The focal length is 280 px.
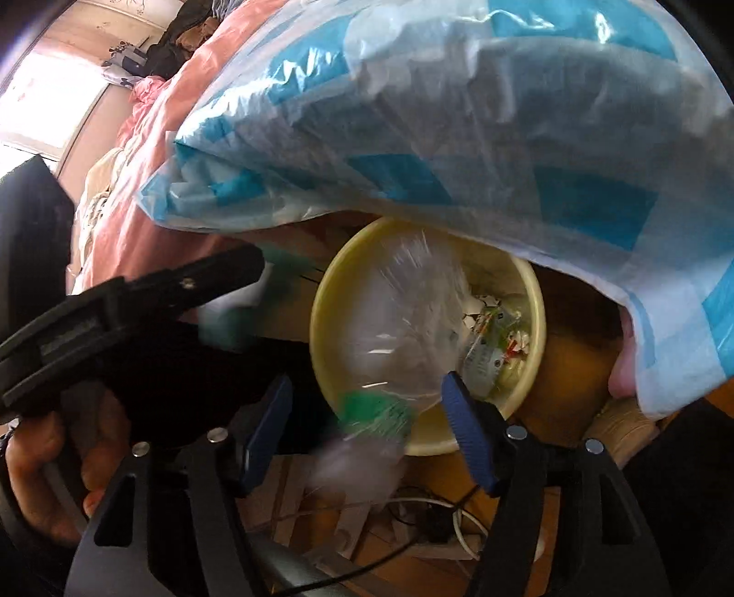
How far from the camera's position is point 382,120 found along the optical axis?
63 mm

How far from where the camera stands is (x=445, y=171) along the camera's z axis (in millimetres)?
73

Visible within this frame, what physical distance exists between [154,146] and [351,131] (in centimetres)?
28.5

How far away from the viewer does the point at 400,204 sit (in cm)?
10.7

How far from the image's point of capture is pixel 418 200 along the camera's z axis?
0.317ft

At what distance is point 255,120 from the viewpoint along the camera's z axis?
93 millimetres

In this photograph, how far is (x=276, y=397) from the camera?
0.299ft

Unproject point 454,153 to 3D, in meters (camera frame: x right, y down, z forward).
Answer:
(0.023, -0.041, 0.063)

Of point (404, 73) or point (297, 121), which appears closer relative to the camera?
point (404, 73)

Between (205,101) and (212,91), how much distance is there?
1.3cm

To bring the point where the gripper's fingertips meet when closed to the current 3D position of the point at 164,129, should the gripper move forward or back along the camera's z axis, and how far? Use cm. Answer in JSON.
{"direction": "forward", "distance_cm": 6.9}

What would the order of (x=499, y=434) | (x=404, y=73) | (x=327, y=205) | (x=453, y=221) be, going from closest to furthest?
(x=404, y=73) → (x=499, y=434) → (x=453, y=221) → (x=327, y=205)

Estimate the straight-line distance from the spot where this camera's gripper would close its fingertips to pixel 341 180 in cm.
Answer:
9.3

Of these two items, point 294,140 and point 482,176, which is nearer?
point 482,176

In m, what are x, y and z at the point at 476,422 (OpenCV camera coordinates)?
(0.034, 0.035, 0.078)

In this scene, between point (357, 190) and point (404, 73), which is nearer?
point (404, 73)

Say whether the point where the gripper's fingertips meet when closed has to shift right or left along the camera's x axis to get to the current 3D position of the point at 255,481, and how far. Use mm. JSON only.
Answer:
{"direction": "left", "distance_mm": 32}

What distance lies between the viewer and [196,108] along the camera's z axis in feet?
0.576

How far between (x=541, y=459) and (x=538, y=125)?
0.080 metres

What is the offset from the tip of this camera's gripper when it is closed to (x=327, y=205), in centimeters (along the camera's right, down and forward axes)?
(-2.2, -9.3, 1.5)

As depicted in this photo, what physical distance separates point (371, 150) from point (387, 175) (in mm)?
12

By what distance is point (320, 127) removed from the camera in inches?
3.07

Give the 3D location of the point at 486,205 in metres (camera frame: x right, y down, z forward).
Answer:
(0.038, -0.033, 0.079)

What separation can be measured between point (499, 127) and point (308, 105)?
6.1 cm

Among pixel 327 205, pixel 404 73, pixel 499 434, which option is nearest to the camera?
pixel 404 73

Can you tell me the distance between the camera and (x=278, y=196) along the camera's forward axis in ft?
0.490
